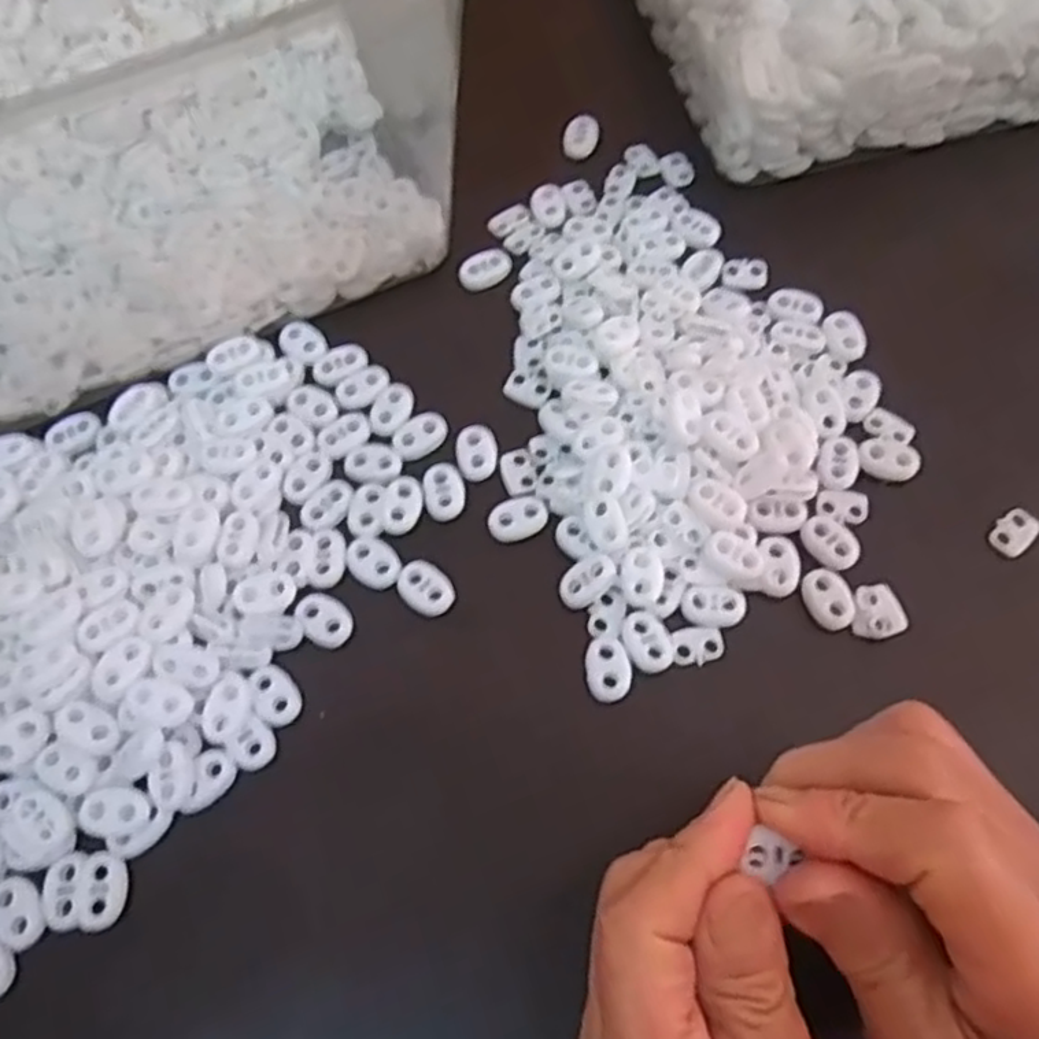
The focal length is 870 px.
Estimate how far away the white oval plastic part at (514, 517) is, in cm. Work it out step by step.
Opposite edges: (487, 519), (548, 519)
Real size ≈ 2.3 cm
Size in the image = 548 − 487 = 61 px
Distance from the camera = focal length × real size ÷ size in the image = 870 × 2.3 ÷ 61 = 32.8 cm
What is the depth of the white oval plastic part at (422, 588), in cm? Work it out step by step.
Opposite edges: (402, 568), (450, 609)
Real size ≈ 2.3 cm
Size in the image = √((450 − 402)² + (609 − 568)²) = 63 px
Distance from the camera = focal length × real size ÷ size in the image = 870 × 2.3 ÷ 63 = 31.8 cm
